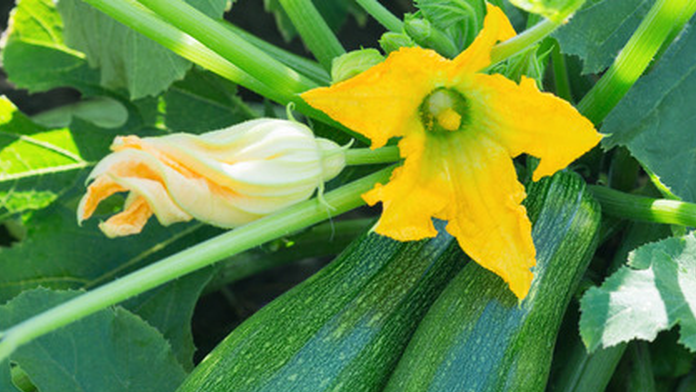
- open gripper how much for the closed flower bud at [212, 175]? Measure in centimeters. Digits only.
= 3.1
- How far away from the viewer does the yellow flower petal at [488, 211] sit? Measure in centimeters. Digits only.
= 60.2
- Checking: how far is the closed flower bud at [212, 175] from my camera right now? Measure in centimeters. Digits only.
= 58.9
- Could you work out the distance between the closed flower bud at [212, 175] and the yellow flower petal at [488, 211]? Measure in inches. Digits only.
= 3.8
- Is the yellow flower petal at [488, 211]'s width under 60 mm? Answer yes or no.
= yes
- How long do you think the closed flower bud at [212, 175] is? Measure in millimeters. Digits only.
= 89
